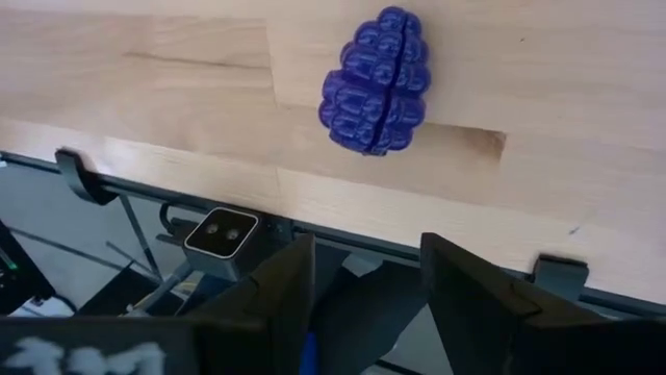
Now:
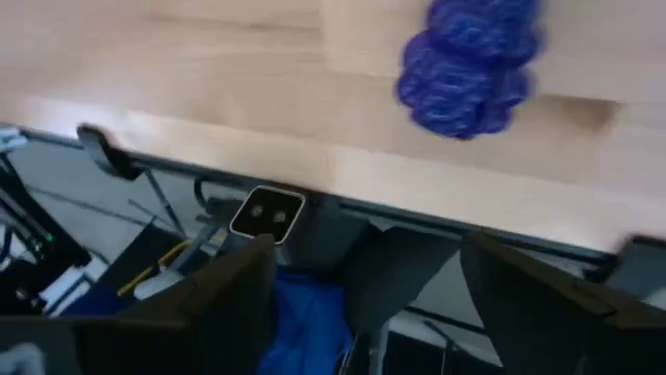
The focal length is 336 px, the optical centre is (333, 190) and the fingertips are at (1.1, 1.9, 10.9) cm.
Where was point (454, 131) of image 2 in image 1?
[360, 147]
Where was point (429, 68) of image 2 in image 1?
[337, 94]
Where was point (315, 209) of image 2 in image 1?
[270, 232]
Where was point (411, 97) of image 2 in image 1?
[329, 120]
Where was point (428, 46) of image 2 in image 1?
[339, 78]
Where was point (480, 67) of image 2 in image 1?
[376, 93]
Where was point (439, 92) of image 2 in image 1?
[346, 113]
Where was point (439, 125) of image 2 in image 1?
[349, 142]
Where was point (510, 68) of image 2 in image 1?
[402, 96]
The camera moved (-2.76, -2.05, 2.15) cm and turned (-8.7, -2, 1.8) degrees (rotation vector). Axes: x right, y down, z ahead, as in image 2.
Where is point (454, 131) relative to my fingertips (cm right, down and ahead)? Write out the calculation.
Same point in image 1: (360, 147)
Lens distortion: small
Without the rotation = (360, 147) rotated by (8.7, 2, -1.8) degrees = (371, 92)
Shift in x = 371 − 454 = -83 px
Pixels from centre = 371 − 333 = 38 px
Depth = (focal length × move right − pixels from centre × move ahead) ÷ shift = (336 × (-2.76) − 38 × 2.15) ÷ (-83) = (-927.36 − 81.7) ÷ (-83) = -1009.06 ÷ (-83) = 12.2 cm
Right of the camera = (x − centre x) × depth ÷ focal length = (454 − 333) × 12.2 ÷ 336 = 4.4 cm
Down from the camera = (y − centre y) × depth ÷ focal length = (131 − 190) × 12.2 ÷ 336 = -2.1 cm
Offset = (right, down, depth) − fingertips = (4.4, -2.1, 12.2) − (1.1, 1.9, 10.9) = (3.3, -4.0, 1.3) cm
Between the fingers? no
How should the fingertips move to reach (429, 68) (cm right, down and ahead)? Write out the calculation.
Same point in image 1: (337, 94)
Lens distortion: small
Without the rotation = (337, 94) rotated by (8.7, 2, -1.8) degrees = (345, 35)
Shift in x = 345 − 429 = -84 px
Pixels from centre = 345 − 333 = 12 px
Depth = (focal length × move right − pixels from centre × move ahead) ÷ shift = (336 × (-2.76) − 12 × 2.15) ÷ (-84) = (-927.36 − 25.8) ÷ (-84) = -953.16 ÷ (-84) = 11.3 cm
Right of the camera = (x − centre x) × depth ÷ focal length = (429 − 333) × 11.3 ÷ 336 = 3.2 cm
Down from the camera = (y − centre y) × depth ÷ focal length = (68 − 190) × 11.3 ÷ 336 = -4.1 cm
Offset = (right, down, depth) − fingertips = (3.2, -4.1, 11.3) − (1.1, 1.9, 10.9) = (2.1, -6.0, 0.4) cm
Between the fingers? no
